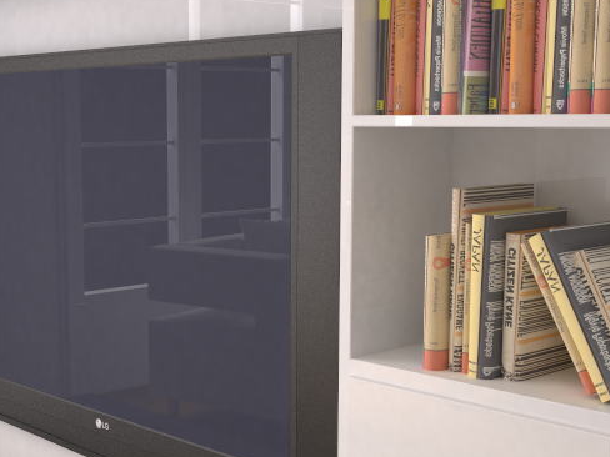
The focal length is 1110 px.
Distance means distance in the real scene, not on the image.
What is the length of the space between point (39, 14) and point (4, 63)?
0.17 m

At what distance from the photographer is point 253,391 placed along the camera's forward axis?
96.5 inches

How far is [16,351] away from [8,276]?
22 centimetres

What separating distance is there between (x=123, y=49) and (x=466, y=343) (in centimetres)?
127

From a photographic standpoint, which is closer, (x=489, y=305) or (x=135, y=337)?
(x=489, y=305)

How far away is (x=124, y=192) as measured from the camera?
2.73 metres

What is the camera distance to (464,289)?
6.11 feet

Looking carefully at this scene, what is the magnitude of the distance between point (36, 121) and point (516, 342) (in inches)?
65.0

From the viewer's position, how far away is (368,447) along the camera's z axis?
6.33 feet

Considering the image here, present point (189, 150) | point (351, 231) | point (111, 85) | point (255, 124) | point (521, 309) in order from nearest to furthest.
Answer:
point (521, 309)
point (351, 231)
point (255, 124)
point (189, 150)
point (111, 85)

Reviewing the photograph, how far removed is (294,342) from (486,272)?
64 cm

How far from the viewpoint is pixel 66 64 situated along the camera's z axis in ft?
9.37

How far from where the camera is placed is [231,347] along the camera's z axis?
2490 mm

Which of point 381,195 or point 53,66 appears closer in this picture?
point 381,195

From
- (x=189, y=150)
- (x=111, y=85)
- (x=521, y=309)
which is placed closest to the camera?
(x=521, y=309)

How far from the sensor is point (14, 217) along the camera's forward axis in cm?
310

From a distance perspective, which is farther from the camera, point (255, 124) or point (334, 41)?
point (255, 124)

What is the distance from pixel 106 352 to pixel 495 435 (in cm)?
135

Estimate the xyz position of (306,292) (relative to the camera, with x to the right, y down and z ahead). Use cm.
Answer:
(0, 13, 231)

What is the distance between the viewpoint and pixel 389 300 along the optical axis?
2035mm

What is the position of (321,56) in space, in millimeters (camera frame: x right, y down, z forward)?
(32, -342, 2238)

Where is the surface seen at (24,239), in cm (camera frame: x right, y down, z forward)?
(-79, 3, 307)

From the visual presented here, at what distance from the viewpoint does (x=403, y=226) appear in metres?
2.05
